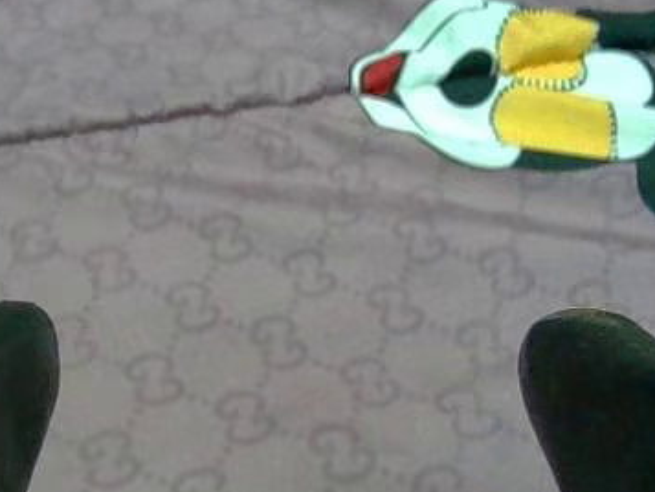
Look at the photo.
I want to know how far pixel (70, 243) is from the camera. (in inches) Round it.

8in.

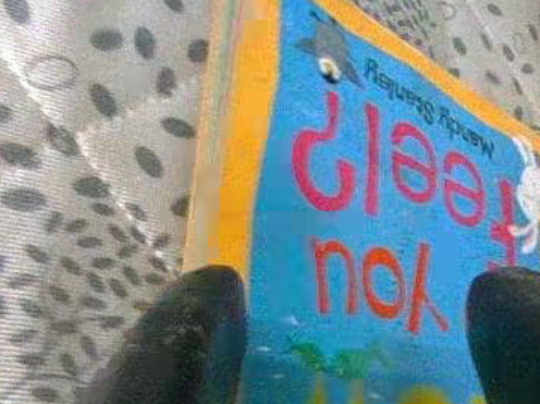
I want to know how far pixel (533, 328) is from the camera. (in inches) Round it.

3in.

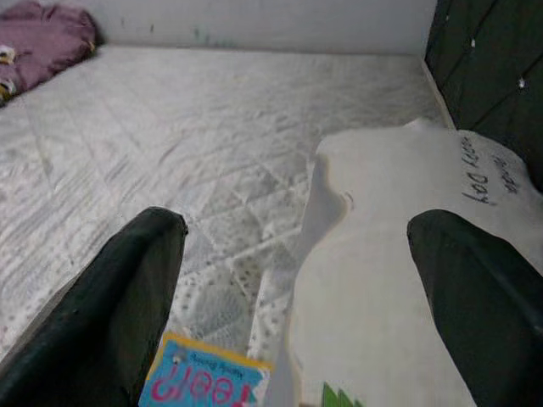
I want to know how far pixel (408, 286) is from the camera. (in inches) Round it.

12in.

